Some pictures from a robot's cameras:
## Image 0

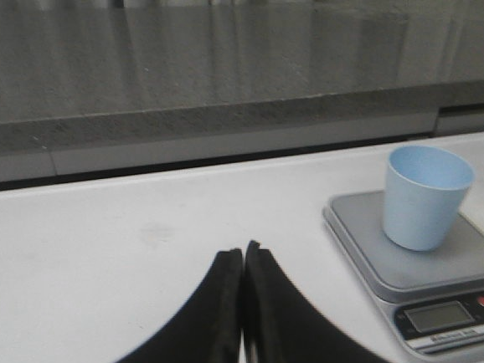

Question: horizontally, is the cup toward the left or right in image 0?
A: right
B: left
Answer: A

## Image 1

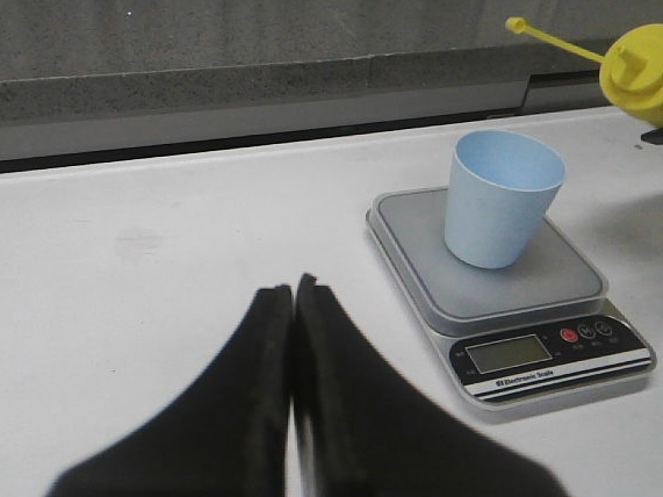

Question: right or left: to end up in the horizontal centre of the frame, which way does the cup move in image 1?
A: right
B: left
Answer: B

